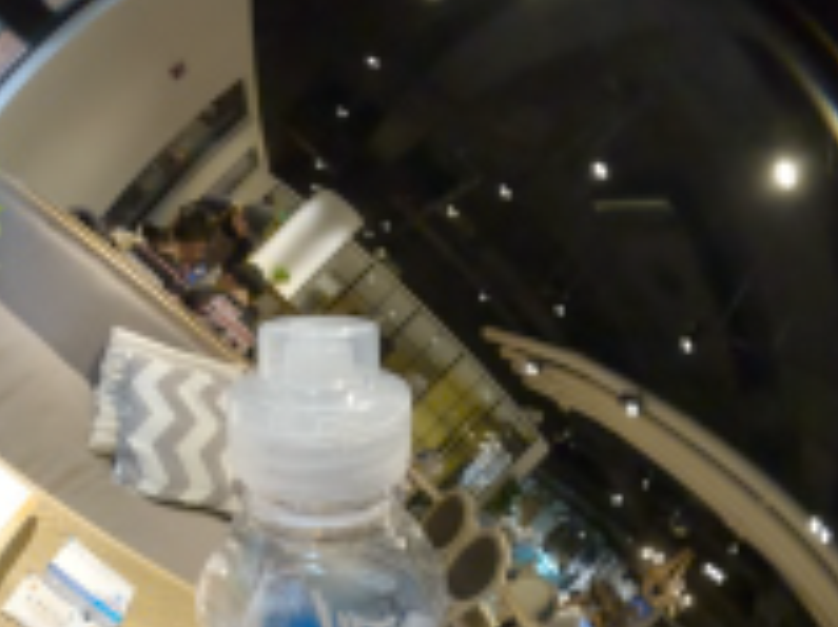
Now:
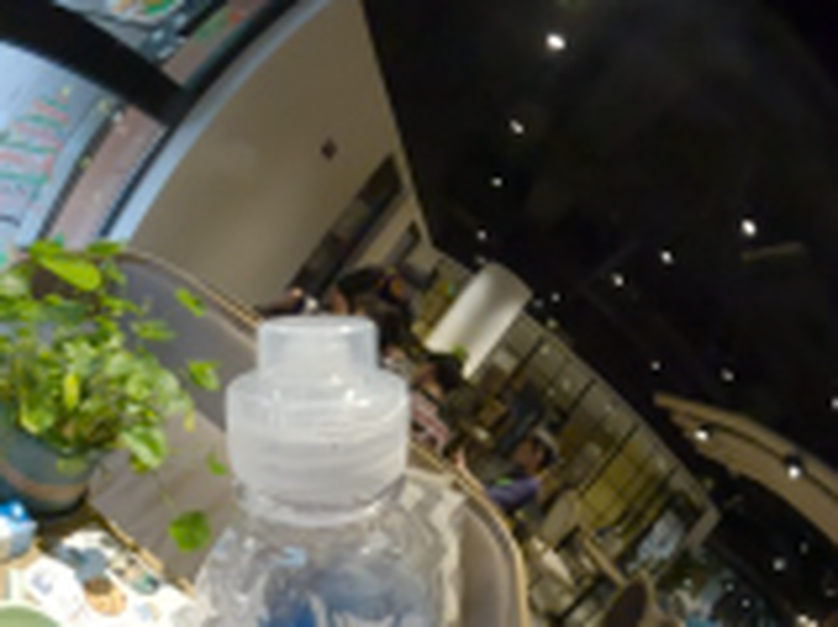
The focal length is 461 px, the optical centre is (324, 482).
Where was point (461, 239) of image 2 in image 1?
[300, 168]
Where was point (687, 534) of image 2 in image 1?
[513, 464]
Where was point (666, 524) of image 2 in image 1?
[491, 452]
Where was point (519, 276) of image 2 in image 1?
[350, 204]
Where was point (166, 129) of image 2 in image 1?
[26, 49]
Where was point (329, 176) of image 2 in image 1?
[173, 96]
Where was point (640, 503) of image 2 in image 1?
[462, 431]
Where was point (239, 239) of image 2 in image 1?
[73, 153]
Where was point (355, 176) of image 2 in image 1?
[200, 98]
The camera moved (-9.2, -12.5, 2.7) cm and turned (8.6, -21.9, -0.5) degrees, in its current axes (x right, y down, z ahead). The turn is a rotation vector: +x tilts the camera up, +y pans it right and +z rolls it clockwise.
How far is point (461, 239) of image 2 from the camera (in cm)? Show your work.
Match in image 1: (300, 168)
Lens distortion: too large to triangulate
Depth by eye ≈ 488.5 cm
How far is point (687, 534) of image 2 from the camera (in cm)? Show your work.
Match in image 1: (513, 464)
Lens distortion: too large to triangulate
Depth by eye ≈ 498.6 cm
